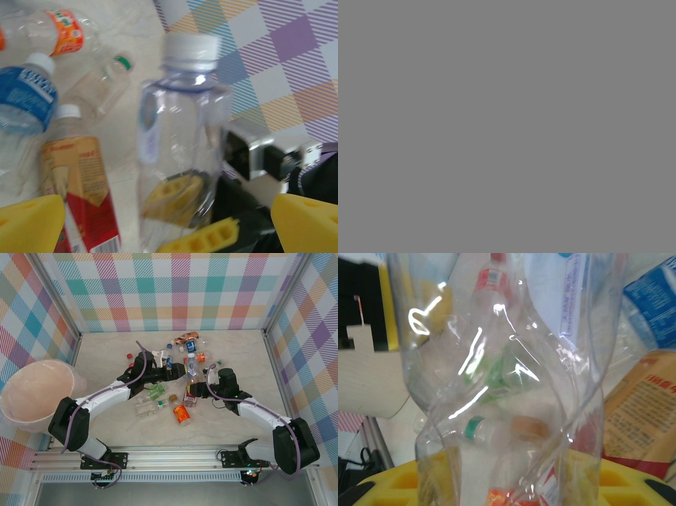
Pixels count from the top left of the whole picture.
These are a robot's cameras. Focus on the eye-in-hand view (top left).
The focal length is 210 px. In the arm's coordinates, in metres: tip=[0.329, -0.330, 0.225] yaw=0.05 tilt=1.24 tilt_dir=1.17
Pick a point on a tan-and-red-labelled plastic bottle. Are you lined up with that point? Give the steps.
Tan-and-red-labelled plastic bottle: pixel (79, 189)
Spot straight below the gripper: (2, 233)
Gap right in the image: about 0.034 m
Gap up in the image: about 0.038 m
Image right, in the arm's axes = (cos(yaw), sin(yaw)) = (cos(0.05), sin(0.05)) = (0.999, 0.050)
Image up, in the arm's axes = (-sin(yaw), cos(yaw)) = (-0.050, 0.999)
Move = gap right * image right + gap up * image up = 0.034 * (0.999, 0.050) + 0.038 * (-0.050, 0.999) = (0.032, 0.040) m
New position = tip + move = (0.329, -0.330) + (0.032, 0.040) = (0.361, -0.290) m
Distance to move = sqrt(0.032^2 + 0.040^2) = 0.051 m
Lined up (within 0.02 m)? 0.051 >= 0.02, so no
